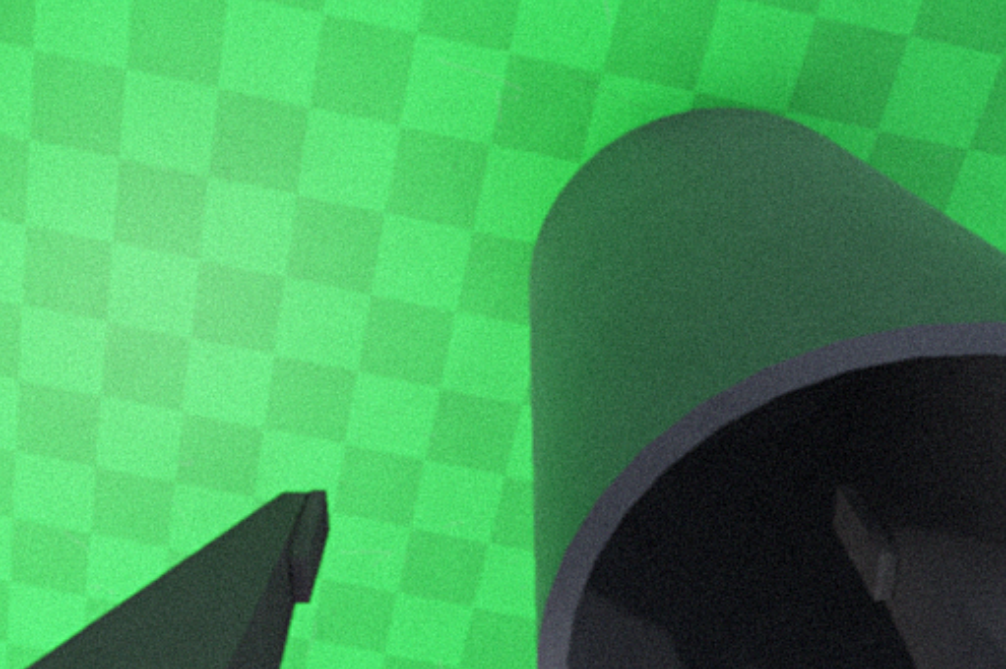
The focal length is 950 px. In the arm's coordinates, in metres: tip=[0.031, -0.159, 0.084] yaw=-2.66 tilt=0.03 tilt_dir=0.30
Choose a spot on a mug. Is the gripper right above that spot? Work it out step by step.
Mug: pixel (739, 534)
Going straight down, the gripper lands at: (558, 291)
Error right in the image: about 0.032 m
Error up in the image: about -0.036 m
Image right, in the arm's axes = (cos(yaw), sin(yaw)) = (cos(-2.66), sin(-2.66)) = (-0.886, -0.463)
Image up, in the arm's axes = (-sin(yaw), cos(yaw)) = (0.463, -0.886)
Move = error right * image right + error up * image up = 0.032 * (-0.886, -0.463) + (-0.036) * (0.463, -0.886) = (-0.045, 0.017) m
Goal = tip + move = (0.031, -0.159) + (-0.045, 0.017) = (-0.014, -0.142) m
Length of the move = sqrt((-0.045)^2 + 0.017^2) = 0.048 m
Lined up (within 0.02 m)? 0.048 >= 0.02, so no
